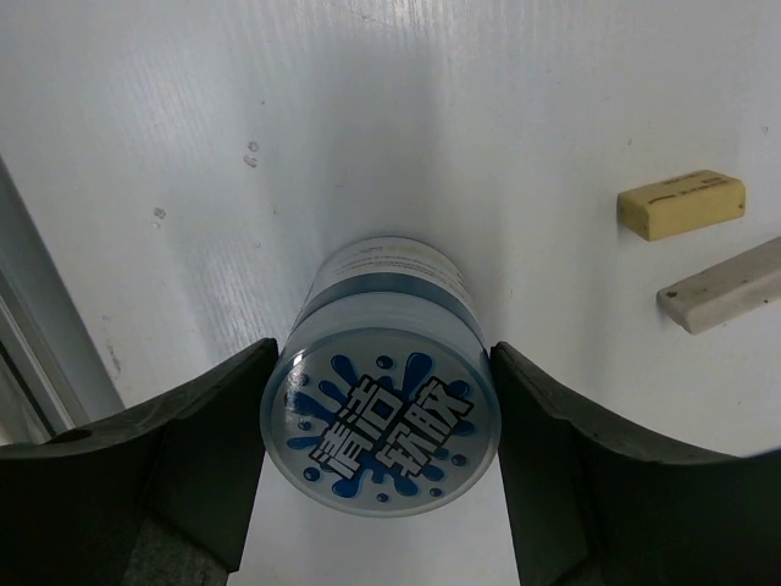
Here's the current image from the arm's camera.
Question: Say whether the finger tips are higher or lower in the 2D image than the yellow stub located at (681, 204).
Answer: Lower

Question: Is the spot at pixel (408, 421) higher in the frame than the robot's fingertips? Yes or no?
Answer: No

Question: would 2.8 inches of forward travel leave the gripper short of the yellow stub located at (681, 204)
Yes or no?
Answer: No

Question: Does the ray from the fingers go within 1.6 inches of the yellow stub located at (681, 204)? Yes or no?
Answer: No

